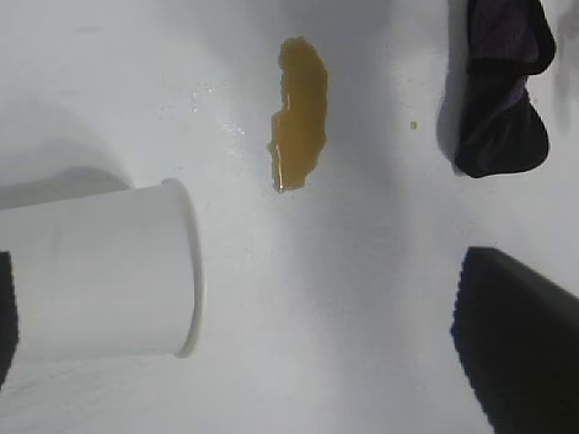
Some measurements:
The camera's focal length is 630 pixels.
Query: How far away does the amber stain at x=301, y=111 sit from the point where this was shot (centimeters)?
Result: 31 centimeters
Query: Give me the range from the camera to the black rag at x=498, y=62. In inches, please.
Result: 13 inches
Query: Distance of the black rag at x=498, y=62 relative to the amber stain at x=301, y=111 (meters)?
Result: 0.11 meters
